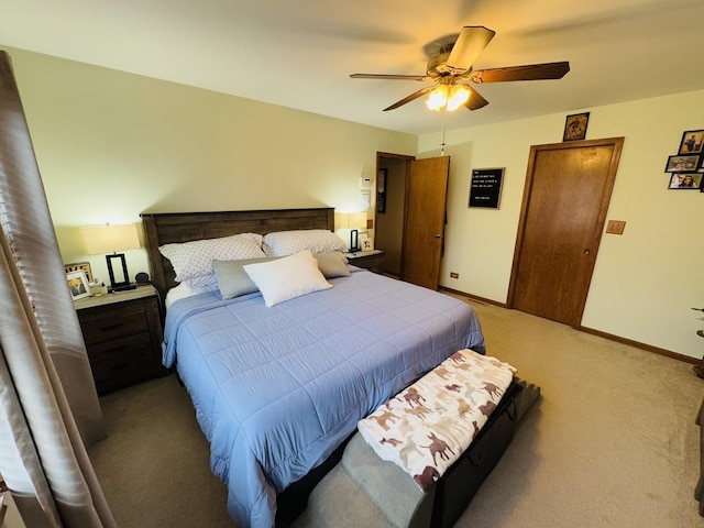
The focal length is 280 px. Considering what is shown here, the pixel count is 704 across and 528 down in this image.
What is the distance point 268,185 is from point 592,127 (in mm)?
3315

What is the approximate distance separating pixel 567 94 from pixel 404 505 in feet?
10.4

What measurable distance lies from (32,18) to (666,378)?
4.84 meters

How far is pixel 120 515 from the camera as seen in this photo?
1.30m

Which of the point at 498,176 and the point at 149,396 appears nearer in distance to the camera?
the point at 149,396

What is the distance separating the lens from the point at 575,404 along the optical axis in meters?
2.01

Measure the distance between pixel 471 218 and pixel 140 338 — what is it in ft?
12.7

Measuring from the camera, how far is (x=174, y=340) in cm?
182

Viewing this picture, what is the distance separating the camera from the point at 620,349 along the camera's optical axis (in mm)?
2734

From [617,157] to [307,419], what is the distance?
11.6 feet

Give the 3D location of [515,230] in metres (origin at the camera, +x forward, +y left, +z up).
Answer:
(3.45, -2.03, 0.42)

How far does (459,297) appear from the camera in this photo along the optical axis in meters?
4.06

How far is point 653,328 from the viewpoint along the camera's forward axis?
2.65 metres

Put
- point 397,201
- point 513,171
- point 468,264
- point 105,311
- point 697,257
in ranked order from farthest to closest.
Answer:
point 397,201 > point 468,264 > point 513,171 > point 697,257 > point 105,311

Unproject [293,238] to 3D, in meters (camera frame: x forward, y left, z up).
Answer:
(2.74, 0.58, 0.25)

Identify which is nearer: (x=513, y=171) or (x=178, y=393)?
(x=178, y=393)

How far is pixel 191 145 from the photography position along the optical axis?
7.97ft

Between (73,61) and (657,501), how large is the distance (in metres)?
4.31

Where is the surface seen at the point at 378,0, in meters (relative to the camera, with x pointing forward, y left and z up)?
(1.27, -0.12, 1.20)

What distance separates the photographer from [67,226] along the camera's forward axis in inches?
79.8

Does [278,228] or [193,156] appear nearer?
[193,156]

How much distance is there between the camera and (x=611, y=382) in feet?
7.38

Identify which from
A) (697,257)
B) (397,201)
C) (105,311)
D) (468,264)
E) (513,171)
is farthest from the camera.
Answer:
(397,201)
